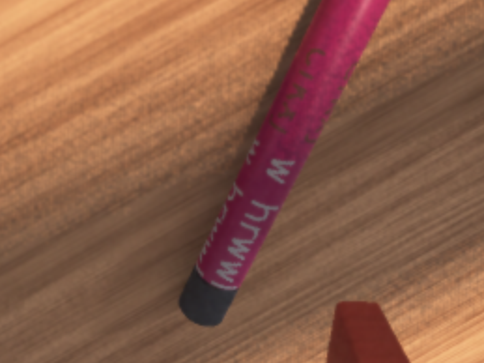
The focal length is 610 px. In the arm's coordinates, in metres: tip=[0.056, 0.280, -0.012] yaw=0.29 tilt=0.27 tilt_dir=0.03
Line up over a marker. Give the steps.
Marker: at (327, 57)
Spot straight below the gripper: (98, 244)
Error right in the image ≈ 0.051 m
Error up in the image ≈ 0.051 m
Image right, in the arm's axes = (cos(yaw), sin(yaw)) = (cos(0.29), sin(0.29)) = (0.958, 0.286)
Image up, in the arm's axes = (-sin(yaw), cos(yaw)) = (-0.286, 0.958)
Move = error right × image right + error up × image up = 0.051 × (0.958, 0.286) + 0.051 × (-0.286, 0.958) = (0.034, 0.063) m
Target = tip + move = (0.056, 0.280) + (0.034, 0.063) = (0.090, 0.343) m
Distance to move = √(0.034² + 0.063²) = 0.072 m
Already lined up (within 0.02 m)? 0.072 ≥ 0.02, so no
